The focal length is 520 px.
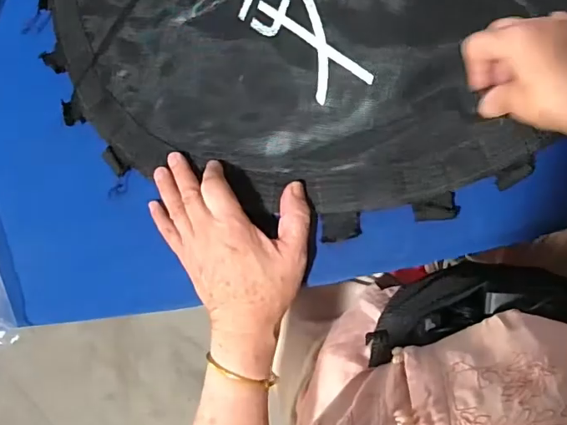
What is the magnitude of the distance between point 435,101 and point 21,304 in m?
0.496

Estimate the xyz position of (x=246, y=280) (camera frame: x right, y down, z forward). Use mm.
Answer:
(-31, 56, 418)

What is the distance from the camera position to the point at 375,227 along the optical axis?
429 millimetres

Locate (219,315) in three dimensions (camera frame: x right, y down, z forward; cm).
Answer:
(-5.6, 8.8, 43.4)

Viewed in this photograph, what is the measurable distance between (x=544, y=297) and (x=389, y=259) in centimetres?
13.5

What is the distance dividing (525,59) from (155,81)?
349 millimetres

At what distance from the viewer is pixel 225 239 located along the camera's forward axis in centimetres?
42.2

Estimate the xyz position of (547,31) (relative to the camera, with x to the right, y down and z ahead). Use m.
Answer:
(0.183, -0.126, 0.310)

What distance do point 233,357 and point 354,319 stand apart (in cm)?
17.5

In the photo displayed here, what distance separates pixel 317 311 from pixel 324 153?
0.217 m

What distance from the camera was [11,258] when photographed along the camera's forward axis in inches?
21.69

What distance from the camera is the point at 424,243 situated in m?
0.418

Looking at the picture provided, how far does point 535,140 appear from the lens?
1.277 ft

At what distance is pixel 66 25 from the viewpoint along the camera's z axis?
0.524 metres

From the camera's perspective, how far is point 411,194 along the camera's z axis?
16.77 inches

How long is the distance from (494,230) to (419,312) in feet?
0.341

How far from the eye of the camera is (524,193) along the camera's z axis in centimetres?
39.1

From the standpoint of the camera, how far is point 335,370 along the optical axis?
1.694 feet
